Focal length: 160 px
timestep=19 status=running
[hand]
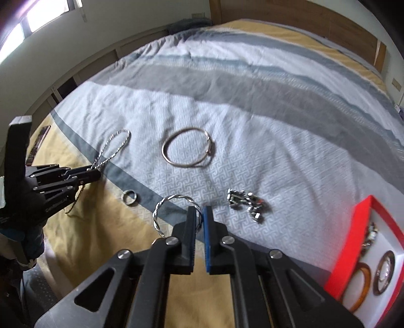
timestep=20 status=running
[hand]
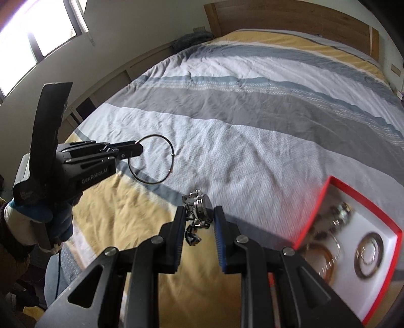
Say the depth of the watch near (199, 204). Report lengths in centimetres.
11.5

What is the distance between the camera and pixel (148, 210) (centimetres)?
24.5

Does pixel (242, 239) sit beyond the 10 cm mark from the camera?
no

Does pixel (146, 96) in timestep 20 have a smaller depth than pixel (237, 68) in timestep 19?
no

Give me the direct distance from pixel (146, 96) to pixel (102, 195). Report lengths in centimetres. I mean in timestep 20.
41.7

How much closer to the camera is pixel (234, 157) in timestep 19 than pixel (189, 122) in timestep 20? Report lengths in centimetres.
16.7

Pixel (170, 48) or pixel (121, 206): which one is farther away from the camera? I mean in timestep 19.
pixel (170, 48)

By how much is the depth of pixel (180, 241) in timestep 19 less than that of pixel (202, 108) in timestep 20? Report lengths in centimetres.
30.1

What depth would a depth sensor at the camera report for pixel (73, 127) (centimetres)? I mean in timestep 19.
27.3

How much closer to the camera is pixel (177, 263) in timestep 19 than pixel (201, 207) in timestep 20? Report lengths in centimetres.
4.8

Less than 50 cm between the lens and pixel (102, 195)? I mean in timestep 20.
yes

